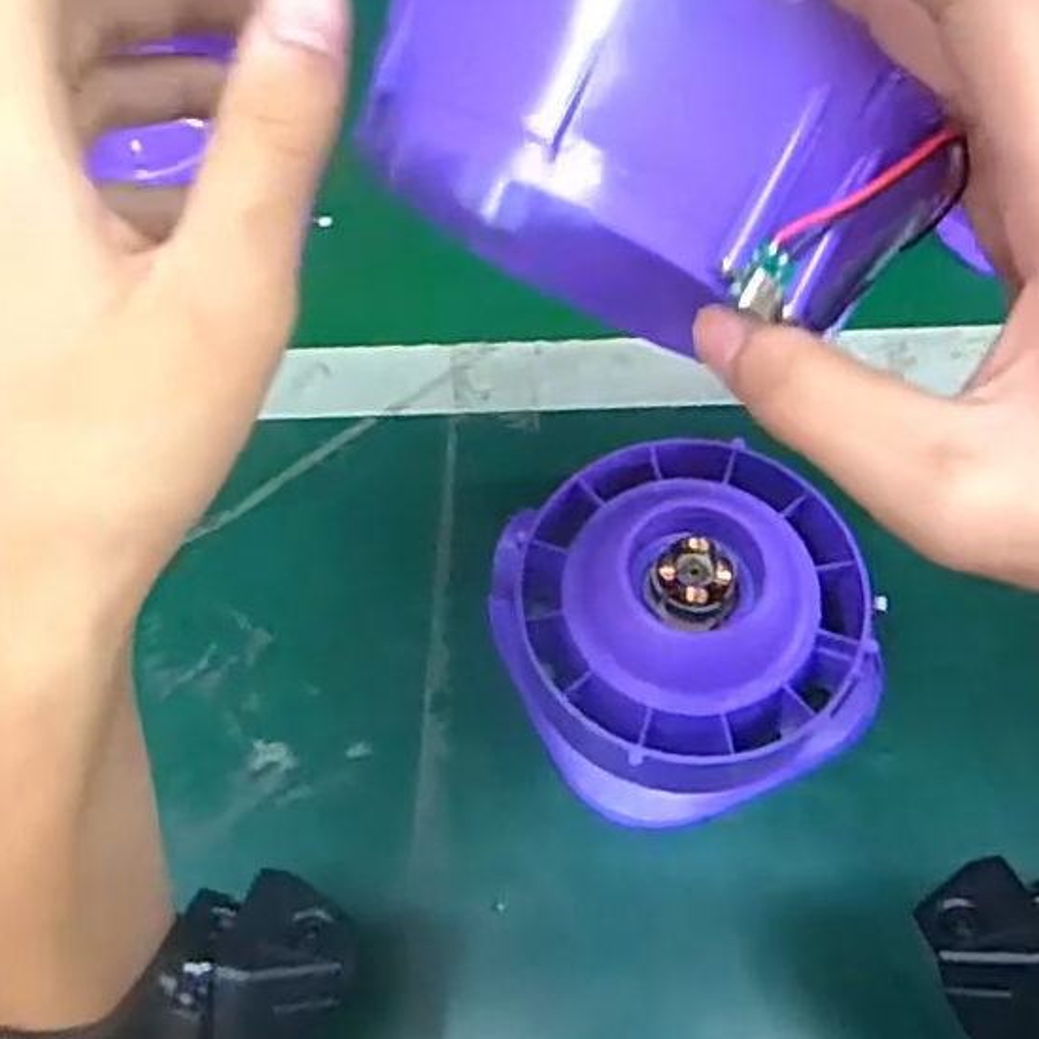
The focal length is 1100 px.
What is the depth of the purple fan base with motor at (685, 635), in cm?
41.4
